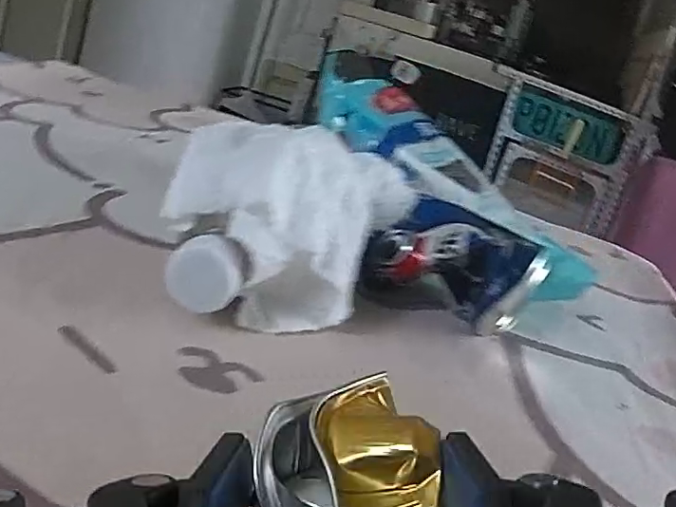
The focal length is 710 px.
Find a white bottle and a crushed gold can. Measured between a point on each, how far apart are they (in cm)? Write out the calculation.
White bottle: pixel (211, 272), depth ≈ 30.1 cm
Crushed gold can: pixel (357, 494), depth ≈ 13.4 cm
Offset across the image ≈ 7.5 cm
Depth offset = 30.1 − 13.4 = 16.7 cm
Straight-line distance = √(offset across the image² + depth offset²) = √(7.5² + 16.7²) = 18.3 cm
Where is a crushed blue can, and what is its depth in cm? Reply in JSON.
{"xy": [462, 272], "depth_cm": 37.6}
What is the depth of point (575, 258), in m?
0.418
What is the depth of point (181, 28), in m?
2.215
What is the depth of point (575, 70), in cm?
230.2
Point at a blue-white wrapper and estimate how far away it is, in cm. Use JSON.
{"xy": [396, 123], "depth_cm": 47.4}
